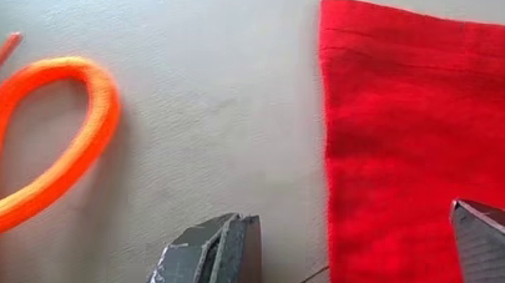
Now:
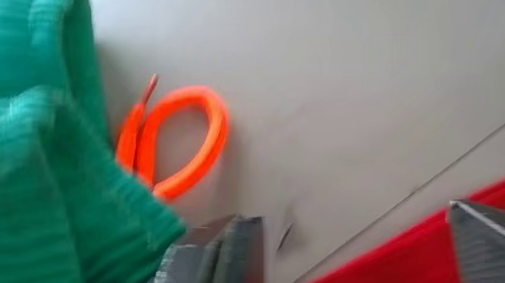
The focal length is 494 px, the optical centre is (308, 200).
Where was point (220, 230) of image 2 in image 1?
on the gripper
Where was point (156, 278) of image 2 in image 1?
on the gripper
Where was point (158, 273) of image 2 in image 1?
on the gripper
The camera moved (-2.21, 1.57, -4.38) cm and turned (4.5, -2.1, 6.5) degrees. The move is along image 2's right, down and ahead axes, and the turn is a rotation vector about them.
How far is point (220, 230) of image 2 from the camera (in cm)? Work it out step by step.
Same point in image 1: it moves with the camera, so can't triangulate
Depth ~ 7.9 cm
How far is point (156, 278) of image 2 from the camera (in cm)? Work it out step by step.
Same point in image 1: it moves with the camera, so can't triangulate
Depth ~ 6.8 cm
